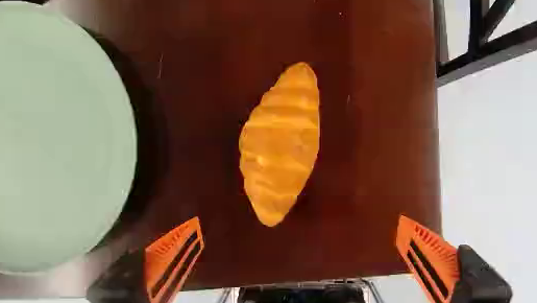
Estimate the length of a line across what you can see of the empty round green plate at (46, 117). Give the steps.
Actual size ~ 24.1 cm
Edge pixels: (46, 8), (46, 270)
Apparent size = 270 - 8 = 262 px
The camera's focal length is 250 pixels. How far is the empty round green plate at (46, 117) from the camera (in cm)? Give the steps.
Distance = focal length * actual size / apparent size = 250 * 24.1 / 262 = 23.0 cm
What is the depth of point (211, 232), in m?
0.24
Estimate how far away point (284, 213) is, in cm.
21.9
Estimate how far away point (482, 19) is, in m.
0.43
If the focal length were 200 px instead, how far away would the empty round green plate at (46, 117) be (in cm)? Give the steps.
Distance = focal length * actual size / apparent size = 200 * 24.1 / 262 = 18.4 cm
